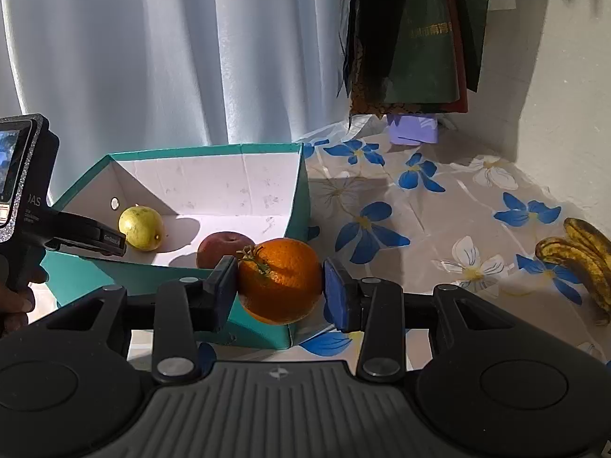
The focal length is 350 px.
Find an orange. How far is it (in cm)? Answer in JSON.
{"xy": [280, 277], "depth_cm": 11.8}
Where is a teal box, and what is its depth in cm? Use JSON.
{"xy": [251, 190], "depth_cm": 45.9}
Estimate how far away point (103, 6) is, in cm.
43.4
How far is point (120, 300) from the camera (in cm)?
7.9
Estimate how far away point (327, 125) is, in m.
0.66
